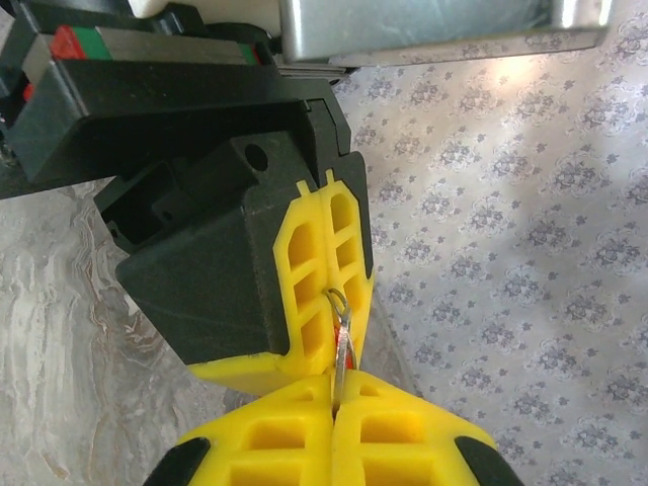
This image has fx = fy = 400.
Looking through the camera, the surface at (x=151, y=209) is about 0.107 metres away.
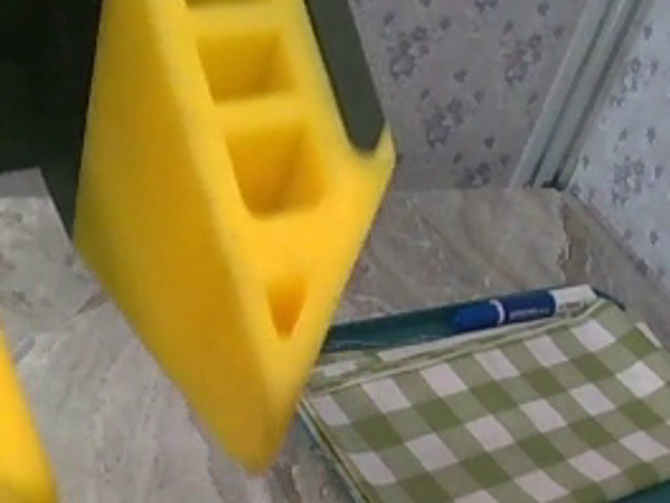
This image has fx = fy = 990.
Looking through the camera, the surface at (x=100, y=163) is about 0.138 metres away.
